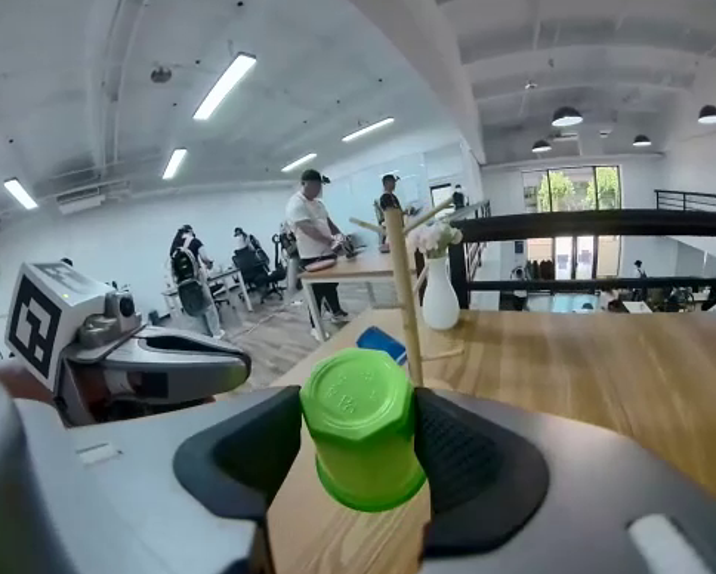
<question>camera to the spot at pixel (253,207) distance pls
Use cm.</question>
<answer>551 cm</answer>
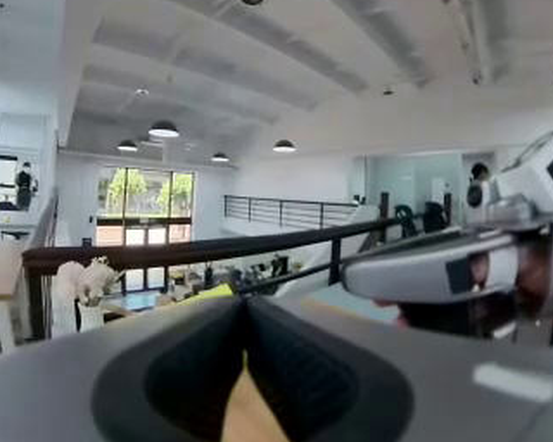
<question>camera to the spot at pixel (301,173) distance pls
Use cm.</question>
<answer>669 cm</answer>
